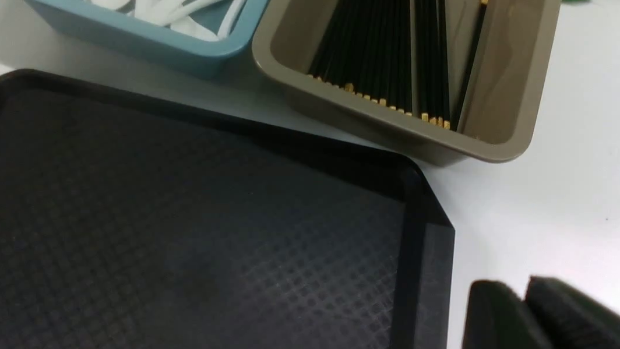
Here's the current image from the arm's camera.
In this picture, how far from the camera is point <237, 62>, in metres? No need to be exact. 0.52 metres
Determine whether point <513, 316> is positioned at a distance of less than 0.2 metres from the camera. yes
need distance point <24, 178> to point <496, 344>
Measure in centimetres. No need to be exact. 44 centimetres
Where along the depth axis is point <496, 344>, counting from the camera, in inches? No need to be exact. 3 inches
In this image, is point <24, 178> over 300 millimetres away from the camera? yes
